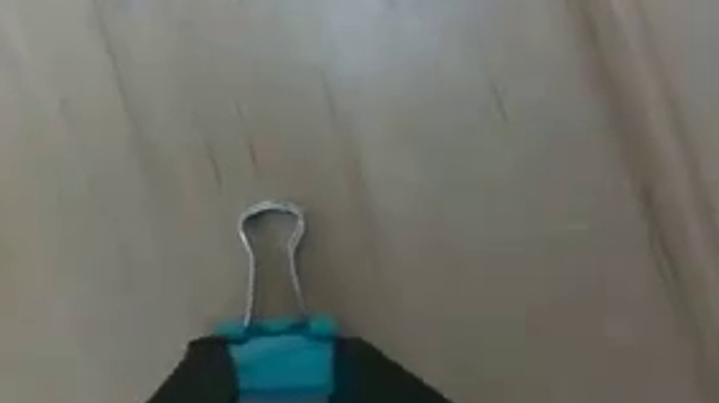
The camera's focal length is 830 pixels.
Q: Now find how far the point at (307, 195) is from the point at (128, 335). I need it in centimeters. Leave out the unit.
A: 3
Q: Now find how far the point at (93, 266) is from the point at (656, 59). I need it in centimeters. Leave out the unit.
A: 8
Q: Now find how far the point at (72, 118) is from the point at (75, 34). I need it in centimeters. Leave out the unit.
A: 1
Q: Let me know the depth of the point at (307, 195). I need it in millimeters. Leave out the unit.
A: 107
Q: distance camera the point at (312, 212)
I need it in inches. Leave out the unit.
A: 4
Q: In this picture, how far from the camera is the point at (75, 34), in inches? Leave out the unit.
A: 4
